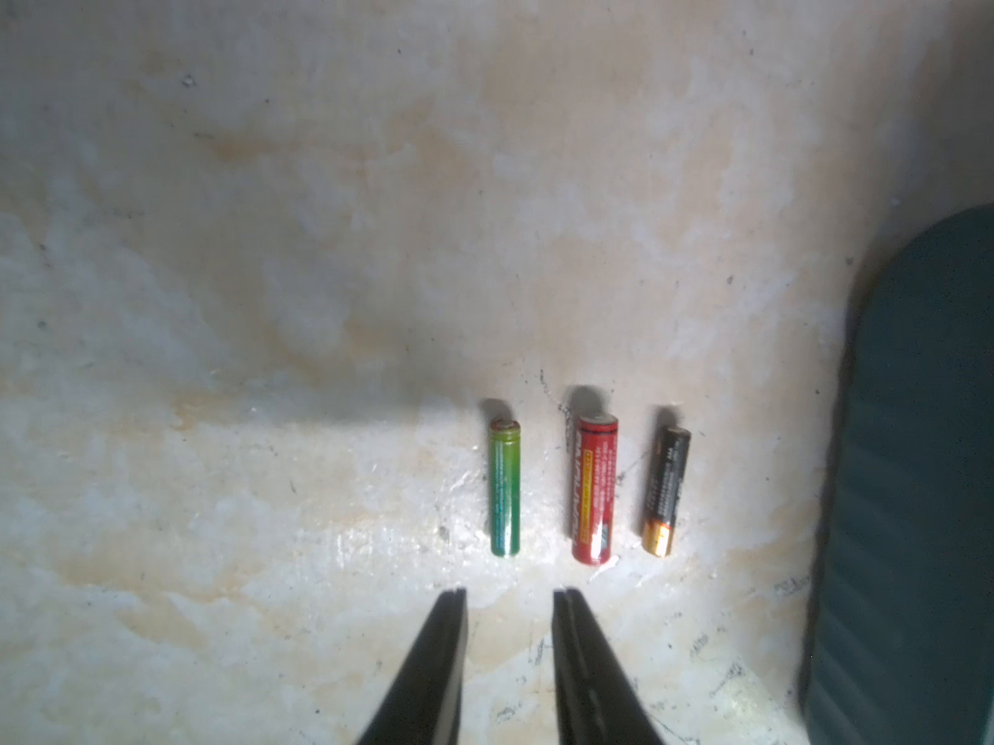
Give the horizontal offset in the image from the fingertips to the green battery at (504, 430). Give it in cm.
Answer:
left 0.5 cm
how far the red battery at (595, 456) from gripper fingers
Options: 23.6 cm | 8.6 cm | 5.2 cm | 14.2 cm
Answer:
5.2 cm
I need the approach-axis distance from the fingertips to the green battery at (504, 430).
Options: 2.7 cm | 4.8 cm
Answer:
4.8 cm
